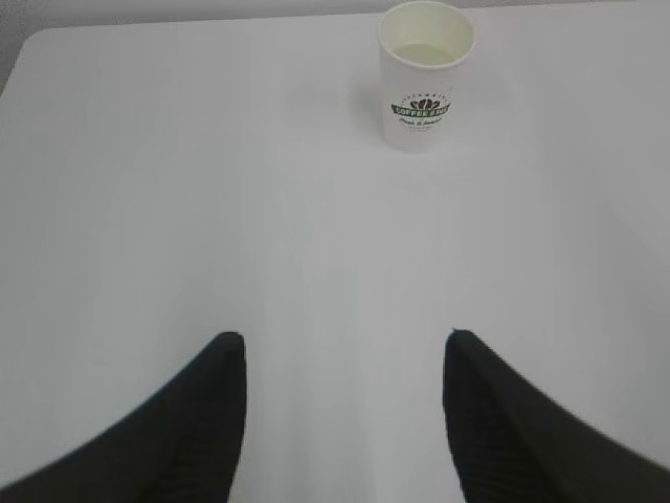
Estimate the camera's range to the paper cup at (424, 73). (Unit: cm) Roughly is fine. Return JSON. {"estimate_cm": 42}
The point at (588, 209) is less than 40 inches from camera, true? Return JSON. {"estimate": true}
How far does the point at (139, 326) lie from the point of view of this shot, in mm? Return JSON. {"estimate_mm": 410}
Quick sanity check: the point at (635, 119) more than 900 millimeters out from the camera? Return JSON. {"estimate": false}
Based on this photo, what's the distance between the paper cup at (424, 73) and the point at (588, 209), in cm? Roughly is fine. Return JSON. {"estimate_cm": 20}
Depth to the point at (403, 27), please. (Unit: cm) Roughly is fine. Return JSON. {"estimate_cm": 47}
